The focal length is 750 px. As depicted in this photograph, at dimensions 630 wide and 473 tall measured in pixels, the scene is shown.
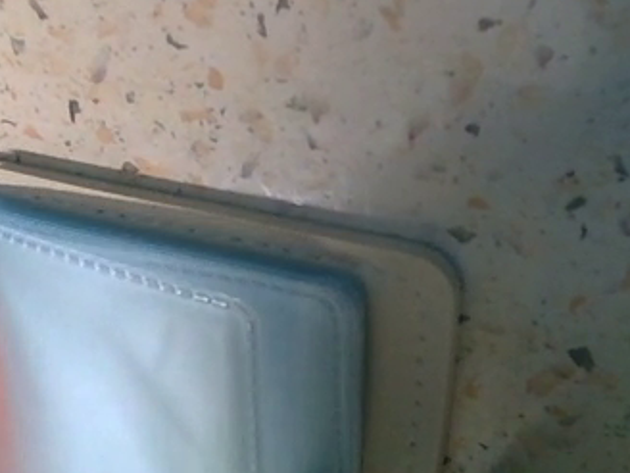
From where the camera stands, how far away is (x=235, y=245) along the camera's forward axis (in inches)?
3.42

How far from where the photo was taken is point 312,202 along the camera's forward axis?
8.1 centimetres

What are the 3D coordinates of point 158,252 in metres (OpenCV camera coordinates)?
(-0.018, 0.002, 0.089)

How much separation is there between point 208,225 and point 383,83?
0.027 m

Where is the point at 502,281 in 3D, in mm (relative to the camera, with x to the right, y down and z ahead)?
(19, 5, 75)

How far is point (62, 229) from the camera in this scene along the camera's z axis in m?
0.094

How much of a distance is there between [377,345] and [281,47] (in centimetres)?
3.3

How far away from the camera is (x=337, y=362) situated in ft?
0.274

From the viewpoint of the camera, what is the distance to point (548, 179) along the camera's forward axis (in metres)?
0.069

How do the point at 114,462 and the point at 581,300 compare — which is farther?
the point at 114,462

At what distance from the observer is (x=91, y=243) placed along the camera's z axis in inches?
3.64

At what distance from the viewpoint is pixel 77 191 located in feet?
0.305

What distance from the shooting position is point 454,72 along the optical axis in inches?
2.71

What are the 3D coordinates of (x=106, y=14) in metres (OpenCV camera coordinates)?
(-0.022, -0.023, 0.082)

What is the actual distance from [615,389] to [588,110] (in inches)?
1.16

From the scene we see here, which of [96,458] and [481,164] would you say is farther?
[96,458]

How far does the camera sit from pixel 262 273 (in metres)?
0.084

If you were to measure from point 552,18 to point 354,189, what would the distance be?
0.026 meters

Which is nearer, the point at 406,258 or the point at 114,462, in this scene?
the point at 406,258
